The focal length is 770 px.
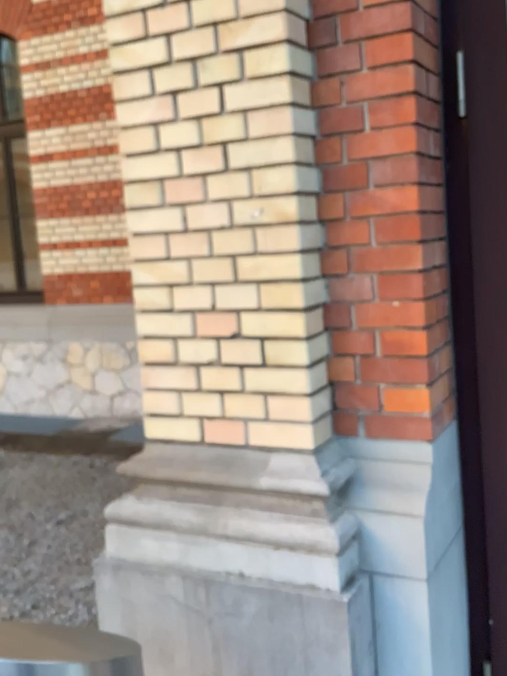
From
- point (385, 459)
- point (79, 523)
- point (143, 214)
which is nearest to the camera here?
point (385, 459)

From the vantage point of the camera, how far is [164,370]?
209 cm

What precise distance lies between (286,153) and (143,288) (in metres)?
0.55

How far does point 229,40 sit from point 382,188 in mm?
515

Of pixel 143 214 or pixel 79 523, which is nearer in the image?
pixel 143 214

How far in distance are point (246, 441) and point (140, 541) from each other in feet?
1.34

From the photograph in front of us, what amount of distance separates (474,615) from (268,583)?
0.63 m

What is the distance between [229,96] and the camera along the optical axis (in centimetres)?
184

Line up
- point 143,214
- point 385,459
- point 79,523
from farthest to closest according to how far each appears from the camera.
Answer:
point 79,523 → point 143,214 → point 385,459

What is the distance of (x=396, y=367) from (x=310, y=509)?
40cm

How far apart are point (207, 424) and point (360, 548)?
502 mm

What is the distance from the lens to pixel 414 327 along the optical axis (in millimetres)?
1885

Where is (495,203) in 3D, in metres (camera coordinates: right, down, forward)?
(0.62, -0.34, 1.93)

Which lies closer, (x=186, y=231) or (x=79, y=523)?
(x=186, y=231)

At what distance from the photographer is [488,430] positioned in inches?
79.0

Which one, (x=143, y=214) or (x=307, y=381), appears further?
(x=143, y=214)

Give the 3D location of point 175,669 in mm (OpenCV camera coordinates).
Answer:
(-201, 861, 2056)

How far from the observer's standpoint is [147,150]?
1.98m

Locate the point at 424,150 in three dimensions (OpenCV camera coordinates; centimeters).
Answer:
(42, -46, 186)

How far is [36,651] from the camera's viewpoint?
4.31 ft

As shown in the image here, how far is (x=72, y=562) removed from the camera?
409 cm

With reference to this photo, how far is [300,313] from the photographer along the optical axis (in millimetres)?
1856

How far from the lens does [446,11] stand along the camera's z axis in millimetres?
1894
